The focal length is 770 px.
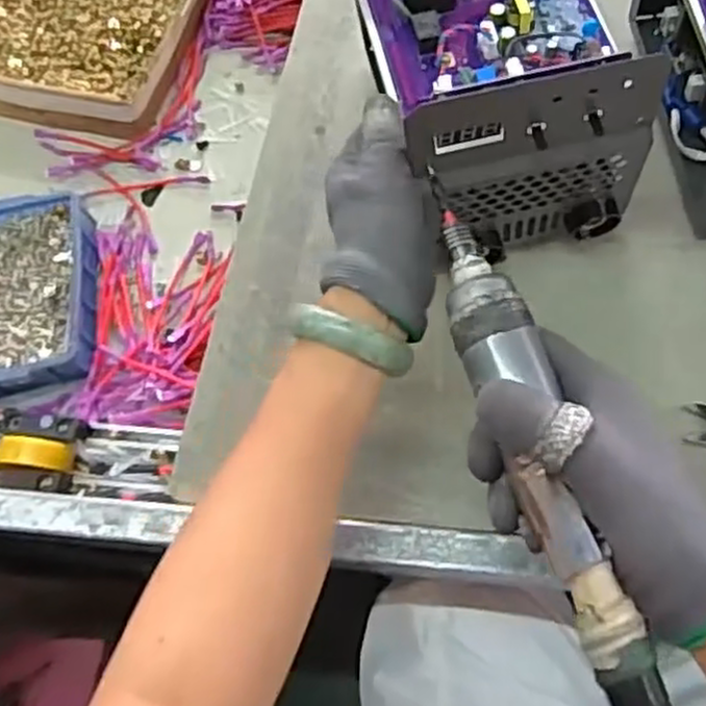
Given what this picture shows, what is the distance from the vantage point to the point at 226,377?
56.3 centimetres

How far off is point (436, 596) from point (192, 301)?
29.2 cm

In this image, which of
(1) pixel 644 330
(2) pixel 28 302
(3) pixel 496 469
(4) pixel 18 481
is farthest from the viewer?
(2) pixel 28 302

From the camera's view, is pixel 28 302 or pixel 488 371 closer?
pixel 488 371

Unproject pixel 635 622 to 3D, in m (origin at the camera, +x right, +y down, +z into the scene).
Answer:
(0.122, 0.110, 0.337)

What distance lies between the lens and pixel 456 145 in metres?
0.41

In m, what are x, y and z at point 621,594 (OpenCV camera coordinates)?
(0.119, 0.101, 0.344)

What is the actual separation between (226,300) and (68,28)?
0.35 metres

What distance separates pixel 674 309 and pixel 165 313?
1.283 ft

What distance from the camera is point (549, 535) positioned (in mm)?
349

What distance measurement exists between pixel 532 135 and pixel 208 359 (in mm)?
275

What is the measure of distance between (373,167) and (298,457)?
15.1 cm

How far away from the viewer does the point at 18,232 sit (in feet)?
2.18

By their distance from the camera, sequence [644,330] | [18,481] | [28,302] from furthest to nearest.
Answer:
[28,302], [18,481], [644,330]

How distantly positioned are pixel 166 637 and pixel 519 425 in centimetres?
16.8

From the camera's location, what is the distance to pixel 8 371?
622mm

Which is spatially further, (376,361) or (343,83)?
(343,83)

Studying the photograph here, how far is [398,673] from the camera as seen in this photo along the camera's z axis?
0.60 m

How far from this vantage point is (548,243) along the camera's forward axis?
551 millimetres

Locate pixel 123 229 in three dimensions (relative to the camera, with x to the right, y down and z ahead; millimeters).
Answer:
(-185, -112, 688)

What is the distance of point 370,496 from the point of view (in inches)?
20.75

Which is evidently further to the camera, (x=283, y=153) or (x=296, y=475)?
(x=283, y=153)

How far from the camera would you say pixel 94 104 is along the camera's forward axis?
687 millimetres
